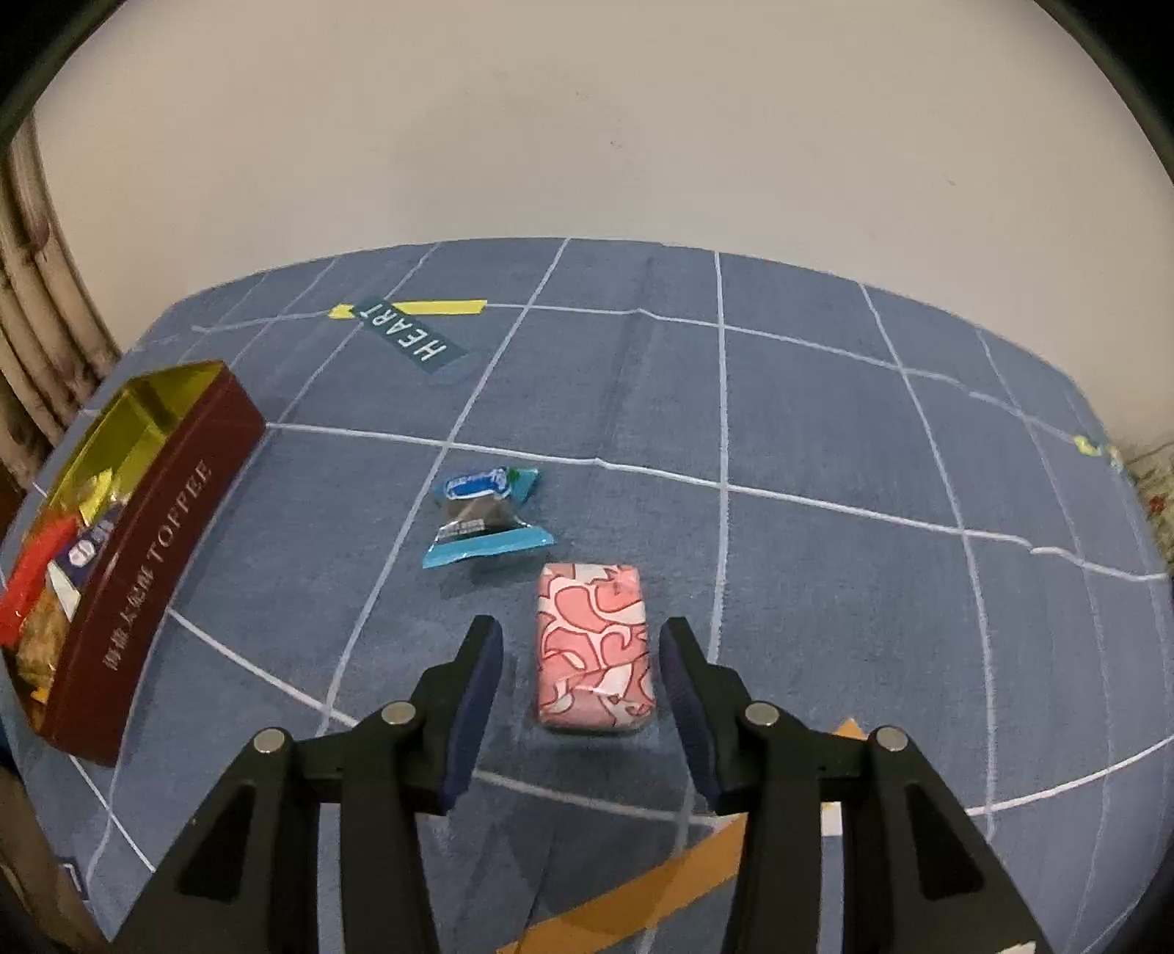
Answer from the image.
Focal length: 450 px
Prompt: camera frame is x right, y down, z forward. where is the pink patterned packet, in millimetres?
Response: 4, 39, 120

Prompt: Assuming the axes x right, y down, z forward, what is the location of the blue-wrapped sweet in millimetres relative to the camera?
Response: -31, 4, 148

